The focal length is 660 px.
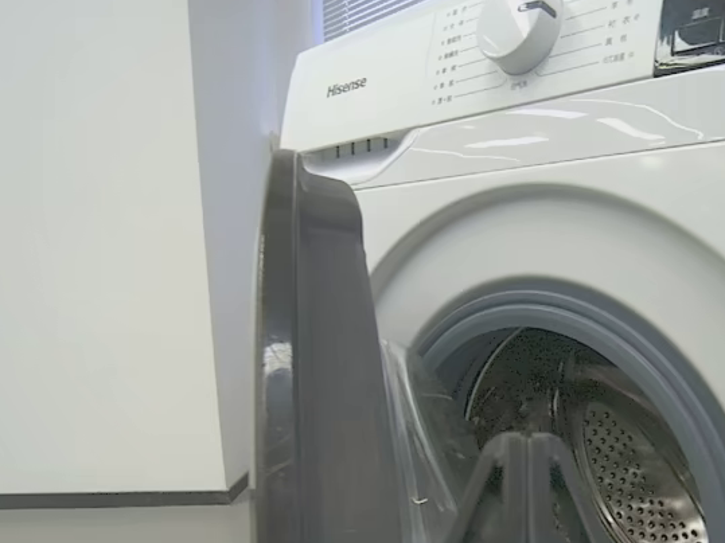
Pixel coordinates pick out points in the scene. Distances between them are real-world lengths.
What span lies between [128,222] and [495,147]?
1.481 meters

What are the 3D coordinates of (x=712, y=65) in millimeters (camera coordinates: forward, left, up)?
(298, -167, 101)

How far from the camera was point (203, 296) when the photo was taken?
5.711ft

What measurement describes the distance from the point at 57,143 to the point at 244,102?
0.439 meters

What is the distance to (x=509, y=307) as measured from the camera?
0.390 meters

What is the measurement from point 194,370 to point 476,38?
4.870 feet

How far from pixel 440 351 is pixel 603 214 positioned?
0.159 meters

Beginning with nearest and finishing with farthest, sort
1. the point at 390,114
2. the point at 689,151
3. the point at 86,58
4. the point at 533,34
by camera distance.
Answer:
1. the point at 689,151
2. the point at 533,34
3. the point at 390,114
4. the point at 86,58

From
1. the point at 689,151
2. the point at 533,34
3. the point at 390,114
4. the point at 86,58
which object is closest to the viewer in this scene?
the point at 689,151

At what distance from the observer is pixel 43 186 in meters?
1.749

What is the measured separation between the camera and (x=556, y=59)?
0.379 metres

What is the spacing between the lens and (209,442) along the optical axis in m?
1.761

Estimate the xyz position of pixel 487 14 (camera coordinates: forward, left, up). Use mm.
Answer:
(406, -76, 156)

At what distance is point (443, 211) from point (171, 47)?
1415 millimetres

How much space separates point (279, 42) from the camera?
6.255ft

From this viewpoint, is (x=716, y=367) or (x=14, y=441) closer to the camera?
(x=716, y=367)

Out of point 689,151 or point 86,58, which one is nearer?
point 689,151

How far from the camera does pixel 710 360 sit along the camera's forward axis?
12.21 inches

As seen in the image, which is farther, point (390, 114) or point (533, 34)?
point (390, 114)

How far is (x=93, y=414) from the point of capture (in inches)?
70.43

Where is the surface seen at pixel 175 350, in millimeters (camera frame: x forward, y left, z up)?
(1760, 461, -203)

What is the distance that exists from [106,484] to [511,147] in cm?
170.3

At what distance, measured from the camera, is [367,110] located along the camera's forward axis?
0.504m
